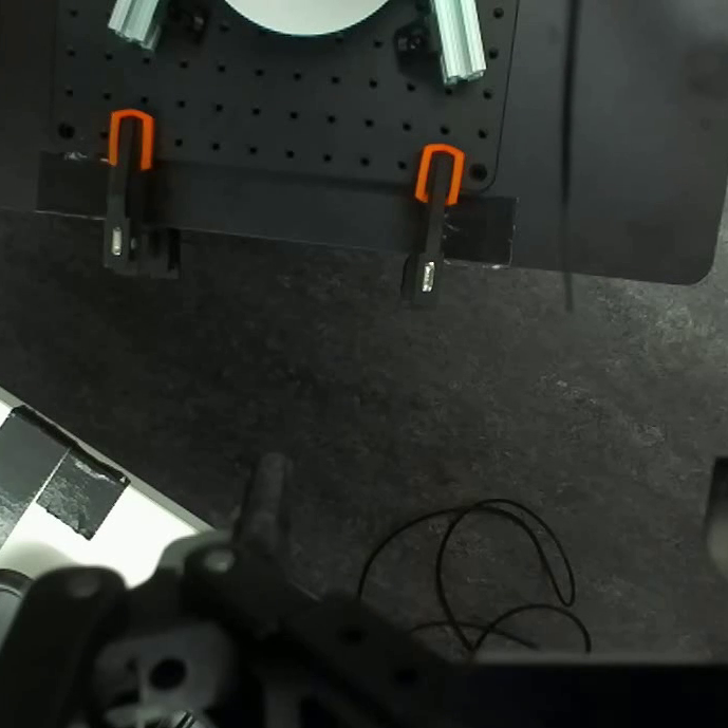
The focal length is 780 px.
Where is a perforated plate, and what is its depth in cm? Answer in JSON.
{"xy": [271, 96], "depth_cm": 51.9}
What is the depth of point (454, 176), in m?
0.51
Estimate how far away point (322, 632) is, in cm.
9.1
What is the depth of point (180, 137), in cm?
52.7
